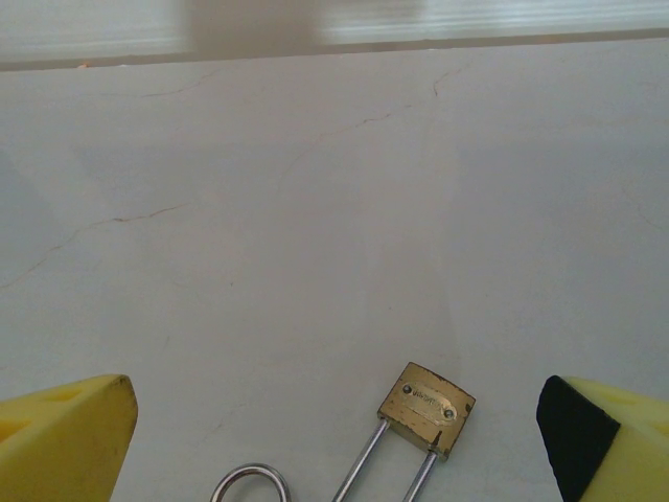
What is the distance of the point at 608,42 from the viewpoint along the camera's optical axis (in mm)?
346

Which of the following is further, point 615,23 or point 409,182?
point 615,23

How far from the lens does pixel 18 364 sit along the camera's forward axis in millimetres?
203

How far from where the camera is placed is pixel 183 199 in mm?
274

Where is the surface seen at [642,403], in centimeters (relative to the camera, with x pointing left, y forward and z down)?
(-5.9, 7.7, 2.9)

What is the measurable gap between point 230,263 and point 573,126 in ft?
0.802

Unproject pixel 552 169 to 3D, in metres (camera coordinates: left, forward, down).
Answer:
(-0.136, 0.252, -0.050)

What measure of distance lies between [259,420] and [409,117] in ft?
0.770

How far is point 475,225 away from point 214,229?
0.502 feet

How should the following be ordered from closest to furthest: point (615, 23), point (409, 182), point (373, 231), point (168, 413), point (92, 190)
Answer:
point (168, 413) < point (373, 231) < point (409, 182) < point (92, 190) < point (615, 23)

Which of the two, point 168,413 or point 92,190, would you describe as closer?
point 168,413

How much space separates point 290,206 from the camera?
0.257 metres

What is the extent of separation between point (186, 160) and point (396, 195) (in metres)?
0.159

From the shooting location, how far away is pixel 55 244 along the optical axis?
25.9 centimetres

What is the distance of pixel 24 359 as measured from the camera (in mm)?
205

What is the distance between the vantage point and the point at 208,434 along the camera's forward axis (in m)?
0.170

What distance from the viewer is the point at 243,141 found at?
311mm
